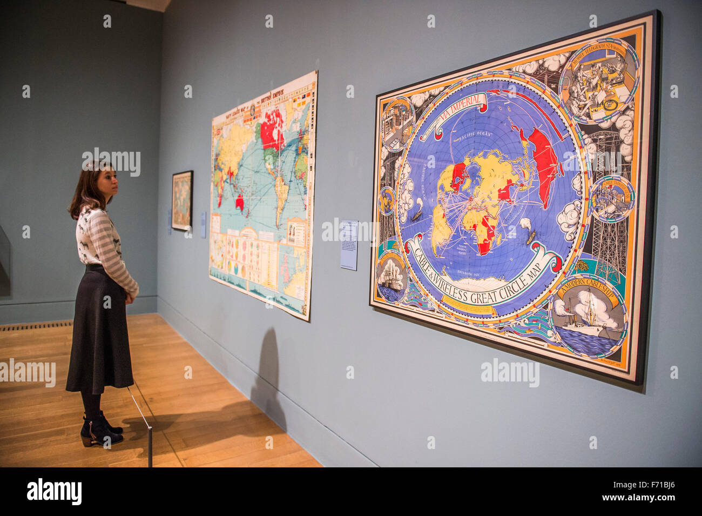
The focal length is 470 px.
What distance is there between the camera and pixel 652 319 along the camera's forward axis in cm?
128

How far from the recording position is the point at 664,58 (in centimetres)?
125

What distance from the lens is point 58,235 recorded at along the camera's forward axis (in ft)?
19.3

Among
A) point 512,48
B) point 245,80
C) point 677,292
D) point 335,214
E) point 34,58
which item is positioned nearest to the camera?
point 677,292

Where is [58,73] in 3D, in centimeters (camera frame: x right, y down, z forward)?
(-359, -227, 577)

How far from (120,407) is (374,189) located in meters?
2.56

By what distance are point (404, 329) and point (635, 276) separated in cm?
102

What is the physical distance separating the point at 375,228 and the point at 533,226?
0.87 m

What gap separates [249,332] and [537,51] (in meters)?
2.88

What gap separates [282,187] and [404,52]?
1.32m

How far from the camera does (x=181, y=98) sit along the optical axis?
18.0 feet

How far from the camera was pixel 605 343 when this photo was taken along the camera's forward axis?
1.37 meters

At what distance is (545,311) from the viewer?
59.5 inches

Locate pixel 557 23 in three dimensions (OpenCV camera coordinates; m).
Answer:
(0.66, -0.74, 1.49)

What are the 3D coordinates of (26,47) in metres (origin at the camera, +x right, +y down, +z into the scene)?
(-3.87, -2.51, 5.60)

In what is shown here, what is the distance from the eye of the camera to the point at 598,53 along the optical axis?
1.37m

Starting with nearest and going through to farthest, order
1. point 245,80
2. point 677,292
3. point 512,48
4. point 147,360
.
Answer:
point 677,292 < point 512,48 < point 245,80 < point 147,360

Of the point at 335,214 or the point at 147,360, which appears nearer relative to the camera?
the point at 335,214

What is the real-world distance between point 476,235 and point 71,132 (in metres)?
5.92

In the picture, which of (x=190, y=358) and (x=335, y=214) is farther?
(x=190, y=358)

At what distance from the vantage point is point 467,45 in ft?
5.91

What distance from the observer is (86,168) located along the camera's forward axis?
2.75 meters

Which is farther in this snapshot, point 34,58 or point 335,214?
point 34,58
